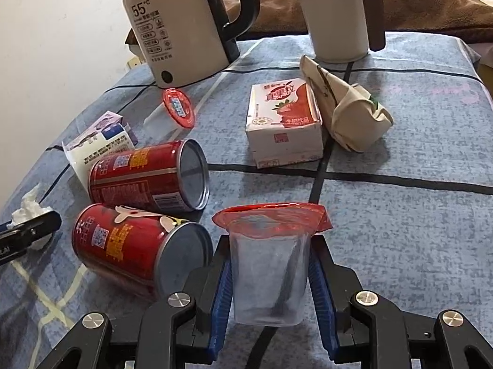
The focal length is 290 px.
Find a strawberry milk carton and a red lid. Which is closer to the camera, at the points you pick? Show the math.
Strawberry milk carton: pixel (283, 125), depth ≈ 19.6 cm
Red lid: pixel (178, 106), depth ≈ 27.5 cm
Comparison: 19.6 < 27.5
Answer: strawberry milk carton
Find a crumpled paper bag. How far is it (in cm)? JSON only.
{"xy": [347, 106], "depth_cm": 18.3}
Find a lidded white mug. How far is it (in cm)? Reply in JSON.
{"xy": [340, 8], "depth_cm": 27.5}
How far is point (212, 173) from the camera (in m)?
0.23
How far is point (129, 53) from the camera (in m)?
1.43
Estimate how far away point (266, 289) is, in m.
0.11
